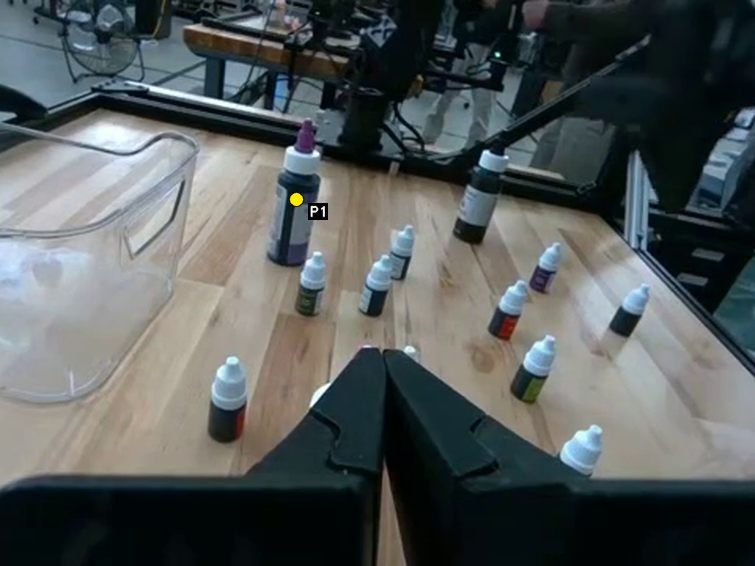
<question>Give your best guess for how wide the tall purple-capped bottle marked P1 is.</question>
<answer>Roughly 34 mm</answer>
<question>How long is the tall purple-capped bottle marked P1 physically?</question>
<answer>Roughly 119 mm</answer>
